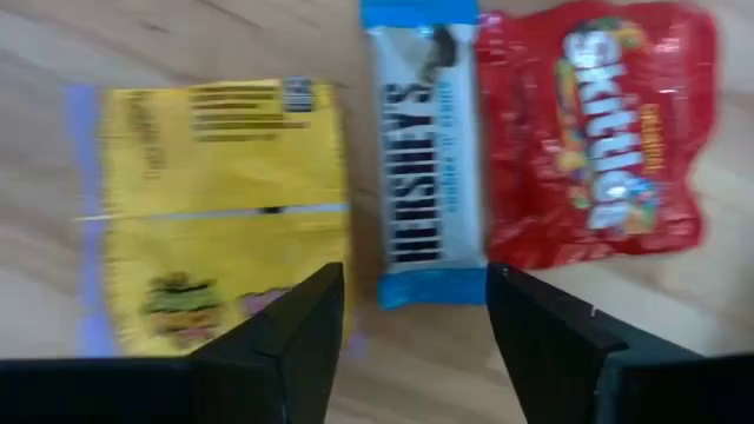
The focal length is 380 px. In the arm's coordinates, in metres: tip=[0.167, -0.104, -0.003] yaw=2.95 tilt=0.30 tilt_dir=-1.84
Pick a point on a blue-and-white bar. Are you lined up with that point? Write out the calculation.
Blue-and-white bar: pixel (424, 177)
Where the gripper would land: (419, 272)
Offset right in the picture ≈ 0.001 m
Offset up in the picture ≈ 0.029 m
Picture right, in the arm's axes = (cos(yaw), sin(yaw)) = (cos(2.95), sin(2.95)) = (-0.982, 0.190)
Picture up, in the arm's axes = (-sin(yaw), cos(yaw)) = (-0.190, -0.982)
Move = offset right · picture right + offset up · picture up = 0.001 · (-0.982, 0.190) + 0.029 · (-0.190, -0.982) = (-0.006, -0.028) m
Goal = tip + move = (0.167, -0.104) + (-0.006, -0.028) = (0.161, -0.132) m
Distance to move = √((-0.006)² + (-0.028)²) = 0.029 m
Lined up (within 0.02 m)? 0.029 ≥ 0.02, so no
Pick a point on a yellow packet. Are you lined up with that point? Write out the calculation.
Yellow packet: pixel (211, 200)
Where the gripper would land: (419, 272)
Offset right in the picture ≈ -0.060 m
Offset up in the picture ≈ 0.022 m
Picture right, in the arm's axes = (cos(yaw), sin(yaw)) = (cos(2.95), sin(2.95)) = (-0.982, 0.190)
Picture up, in the arm's axes = (-sin(yaw), cos(yaw)) = (-0.190, -0.982)
Move = offset right · picture right + offset up · picture up = -0.060 · (-0.982, 0.190) + 0.022 · (-0.190, -0.982) = (0.055, -0.033) m
Goal = tip + move = (0.167, -0.104) + (0.055, -0.033) = (0.222, -0.137) m
Distance to move = √(0.055² + (-0.033)²) = 0.064 m
Lined up (within 0.02 m)? 0.064 ≥ 0.02, so no
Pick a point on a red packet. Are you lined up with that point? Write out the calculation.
Red packet: pixel (595, 128)
Where the gripper would land: (419, 272)
Offset right in the picture ≈ 0.051 m
Offset up in the picture ≈ 0.043 m
Picture right, in the arm's axes = (cos(yaw), sin(yaw)) = (cos(2.95), sin(2.95)) = (-0.982, 0.190)
Picture up, in the arm's axes = (-sin(yaw), cos(yaw)) = (-0.190, -0.982)
Move = offset right · picture right + offset up · picture up = 0.051 · (-0.982, 0.190) + 0.043 · (-0.190, -0.982) = (-0.058, -0.033) m
Goal = tip + move = (0.167, -0.104) + (-0.058, -0.033) = (0.109, -0.137) m
Distance to move = √((-0.058)² + (-0.033)²) = 0.067 m
Lined up (within 0.02 m)? 0.067 ≥ 0.02, so no
